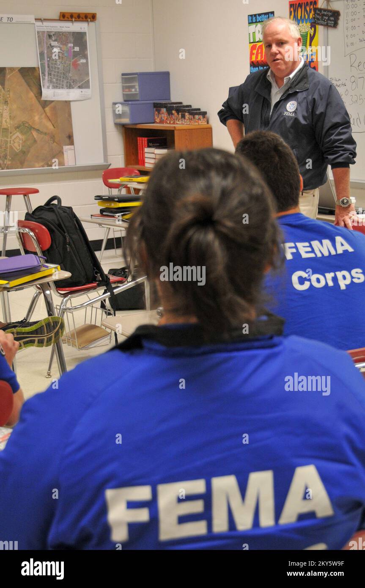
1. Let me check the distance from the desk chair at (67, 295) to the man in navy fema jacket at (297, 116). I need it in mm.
1141
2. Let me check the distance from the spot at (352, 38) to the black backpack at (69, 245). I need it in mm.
1729
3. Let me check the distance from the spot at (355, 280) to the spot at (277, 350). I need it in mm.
719
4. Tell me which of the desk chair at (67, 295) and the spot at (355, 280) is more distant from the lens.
desk chair at (67, 295)
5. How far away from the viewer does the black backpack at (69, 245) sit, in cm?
384.2
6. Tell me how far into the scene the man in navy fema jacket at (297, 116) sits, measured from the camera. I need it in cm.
361.6
